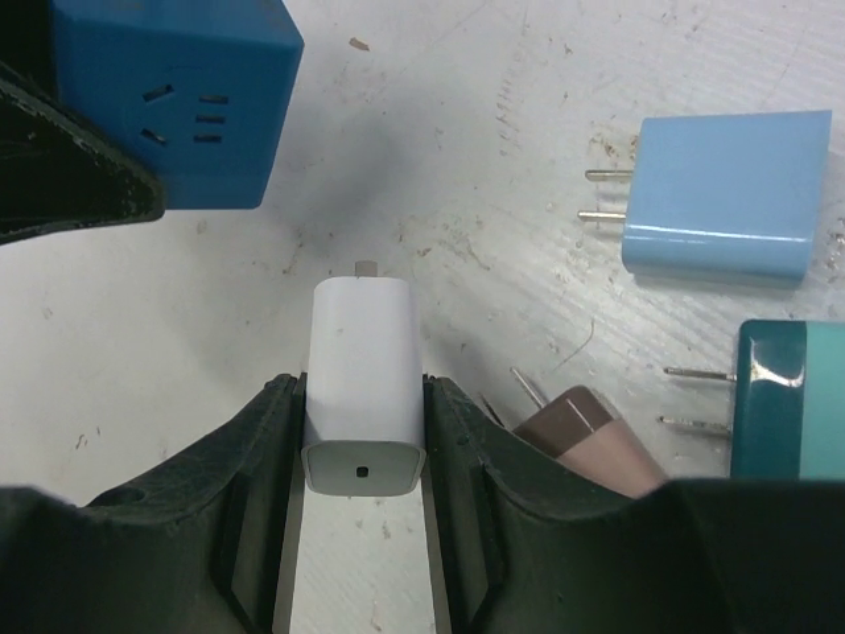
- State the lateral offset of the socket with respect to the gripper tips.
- left by 44 millimetres
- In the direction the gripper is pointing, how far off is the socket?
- 55 millimetres
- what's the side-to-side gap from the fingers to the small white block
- right by 1 millimetre
